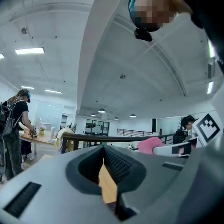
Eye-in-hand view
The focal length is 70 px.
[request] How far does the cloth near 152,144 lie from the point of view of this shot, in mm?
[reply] 183 millimeters.
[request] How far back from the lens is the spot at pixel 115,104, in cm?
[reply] 543.7 centimeters.
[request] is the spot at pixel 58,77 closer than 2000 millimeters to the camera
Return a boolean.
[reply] False
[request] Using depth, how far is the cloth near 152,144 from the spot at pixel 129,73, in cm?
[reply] 307.3 centimeters.
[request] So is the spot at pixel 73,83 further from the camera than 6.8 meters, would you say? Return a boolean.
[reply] False
